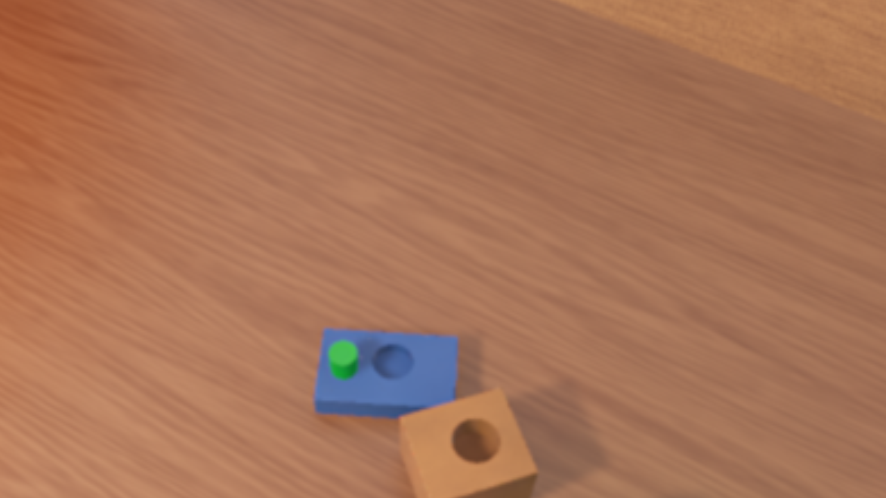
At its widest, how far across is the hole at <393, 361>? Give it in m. 0.026 m
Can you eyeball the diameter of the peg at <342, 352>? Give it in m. 0.017 m
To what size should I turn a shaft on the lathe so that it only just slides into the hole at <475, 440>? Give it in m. 0.028 m
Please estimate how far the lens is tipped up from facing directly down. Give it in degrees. 38°
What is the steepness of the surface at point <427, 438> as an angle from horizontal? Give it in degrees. 0°
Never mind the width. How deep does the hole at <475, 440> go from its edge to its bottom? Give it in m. 0.019 m
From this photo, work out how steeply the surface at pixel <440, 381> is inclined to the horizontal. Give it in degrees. 0°
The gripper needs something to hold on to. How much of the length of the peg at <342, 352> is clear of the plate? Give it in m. 0.018 m
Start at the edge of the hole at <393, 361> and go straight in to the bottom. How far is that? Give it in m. 0.008 m
